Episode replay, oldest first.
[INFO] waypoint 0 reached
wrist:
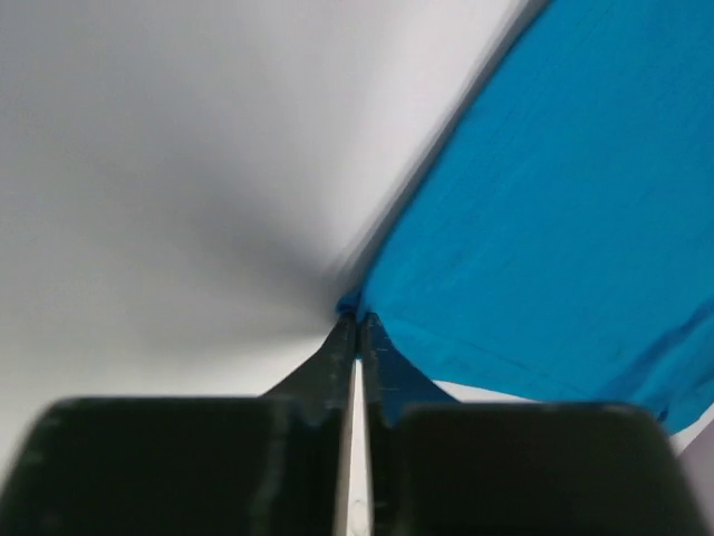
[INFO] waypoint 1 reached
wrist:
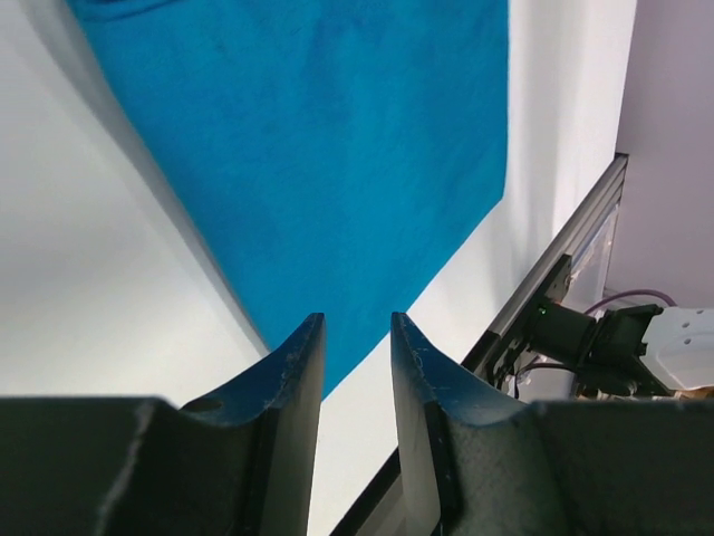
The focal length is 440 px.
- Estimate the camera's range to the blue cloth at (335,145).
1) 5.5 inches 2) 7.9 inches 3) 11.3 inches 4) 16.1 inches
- 2
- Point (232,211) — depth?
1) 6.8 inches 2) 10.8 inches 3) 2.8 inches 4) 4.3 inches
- 1
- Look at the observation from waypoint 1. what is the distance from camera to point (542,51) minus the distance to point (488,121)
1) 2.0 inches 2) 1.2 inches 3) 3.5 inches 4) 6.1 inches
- 1
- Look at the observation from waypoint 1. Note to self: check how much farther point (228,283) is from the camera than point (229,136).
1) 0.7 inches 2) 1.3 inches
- 2
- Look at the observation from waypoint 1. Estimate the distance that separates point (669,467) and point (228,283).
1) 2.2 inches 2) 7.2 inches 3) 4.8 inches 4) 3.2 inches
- 2
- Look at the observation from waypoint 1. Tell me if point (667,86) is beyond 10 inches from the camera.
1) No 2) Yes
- 2
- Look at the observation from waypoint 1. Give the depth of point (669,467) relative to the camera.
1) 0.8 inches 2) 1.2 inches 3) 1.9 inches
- 2
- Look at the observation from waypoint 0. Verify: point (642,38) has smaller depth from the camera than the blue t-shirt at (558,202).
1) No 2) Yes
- 2
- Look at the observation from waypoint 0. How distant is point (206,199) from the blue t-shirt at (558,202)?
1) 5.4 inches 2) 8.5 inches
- 1
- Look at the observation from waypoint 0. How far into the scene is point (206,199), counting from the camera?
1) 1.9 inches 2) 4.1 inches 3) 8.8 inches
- 2
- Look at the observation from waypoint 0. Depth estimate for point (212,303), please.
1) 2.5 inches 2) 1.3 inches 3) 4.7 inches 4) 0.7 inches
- 3
